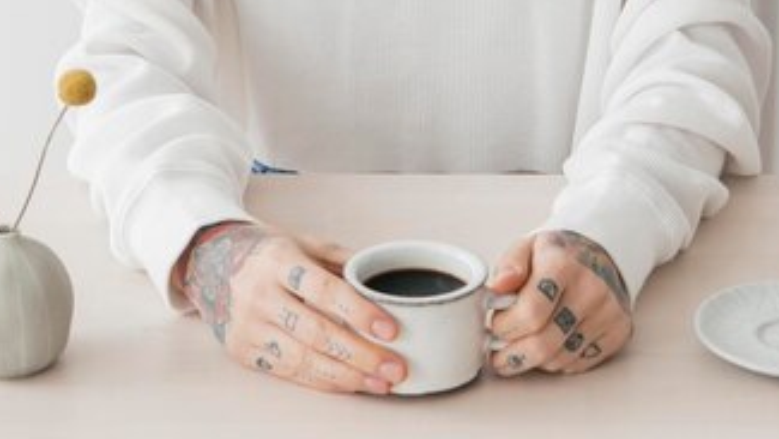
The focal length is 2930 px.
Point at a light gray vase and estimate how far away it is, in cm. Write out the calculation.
Location: (10, 305)
Opposite edges: (8, 377), (10, 233)
Apparent span = √((10 − 8)² + (377 − 233)²) = 144 px
Actual span ≈ 8.6 cm
Distance from the camera = focal length × actual span ÷ apparent span = 2930 × 8.6 ÷ 144 = 175.0 cm
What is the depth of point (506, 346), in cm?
176.5
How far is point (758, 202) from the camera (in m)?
2.10
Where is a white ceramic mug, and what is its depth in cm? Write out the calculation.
Location: (432, 320)
Opposite edges: (394, 243), (470, 380)
Apparent span = √((470 − 394)² + (380 − 243)²) = 157 px
Actual span ≈ 9.3 cm
Distance from the camera = focal length × actual span ÷ apparent span = 2930 × 9.3 ÷ 157 = 173.6 cm
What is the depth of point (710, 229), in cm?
204.4
